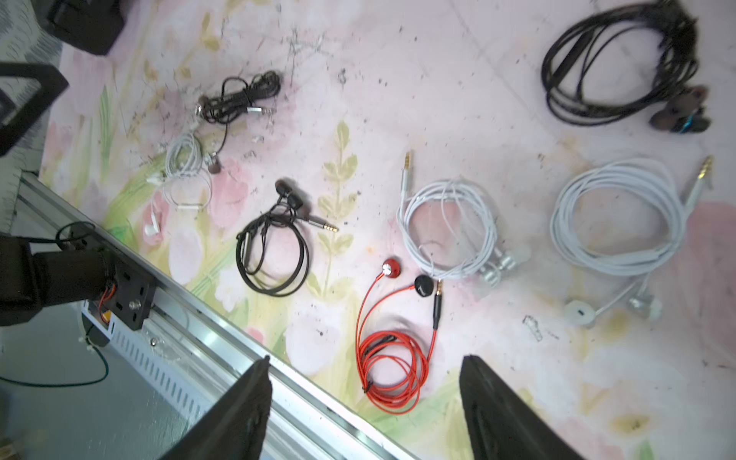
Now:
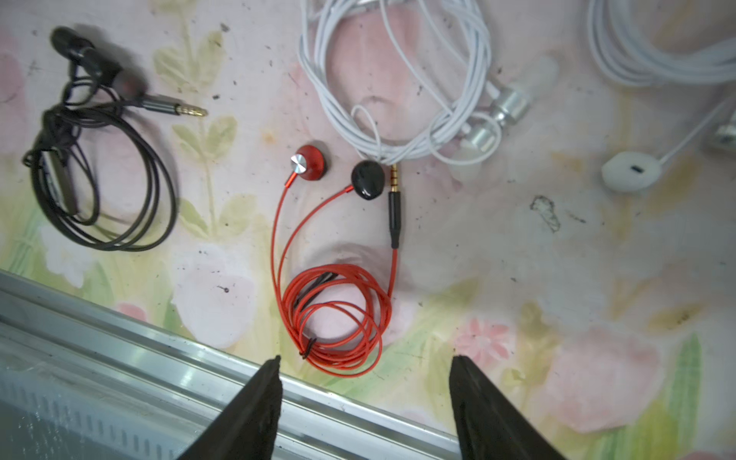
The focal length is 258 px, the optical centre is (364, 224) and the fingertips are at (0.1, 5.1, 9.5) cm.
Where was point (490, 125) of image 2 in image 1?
[495, 271]
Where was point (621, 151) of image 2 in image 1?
[576, 299]
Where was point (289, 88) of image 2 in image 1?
[386, 227]
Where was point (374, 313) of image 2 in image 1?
[416, 371]
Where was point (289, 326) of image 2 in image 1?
[360, 366]
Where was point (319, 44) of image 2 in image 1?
[408, 212]
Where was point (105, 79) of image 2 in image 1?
[295, 207]
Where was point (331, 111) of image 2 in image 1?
[408, 244]
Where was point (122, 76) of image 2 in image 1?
[302, 206]
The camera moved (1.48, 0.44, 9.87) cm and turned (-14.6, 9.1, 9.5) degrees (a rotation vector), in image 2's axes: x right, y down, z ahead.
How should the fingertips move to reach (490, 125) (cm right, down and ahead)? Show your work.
Match in image 1: (495, 271)
Lens distortion: small, but non-square pixels can throw off triangulation
Estimated depth ~ 10.3 cm
Right of the camera ~ 5.1 cm
Down from the camera ~ -3.7 cm
Offset = (right, down, depth) - fingertips = (5.1, -3.7, 10.3) - (0.1, 5.1, 9.5) = (5.0, -8.8, 0.8) cm
Between the fingers? no
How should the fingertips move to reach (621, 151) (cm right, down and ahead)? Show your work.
Match in image 1: (576, 299)
Lens distortion: small
With the camera's turn undone = (576, 299) rotated by (14.6, -9.1, -9.5) degrees = (514, 199)
Parallax in x = 514 - 621 = -107 px
Pixels from centre = 514 - 364 = 150 px
Depth = (focal length * move right - pixels from centre * move ahead) / parallax = (258 * 1.48 - 150 * 9.87) / (-107) = (381.84 - 1480.5) / (-107) = -1098.66 / (-107) = 10.3 cm
Right of the camera ~ 10.3 cm
Down from the camera ~ -2.7 cm
Offset = (right, down, depth) - fingertips = (10.3, -2.7, 10.3) - (0.1, 5.1, 9.5) = (10.2, -7.8, 0.8) cm
Between the fingers? no
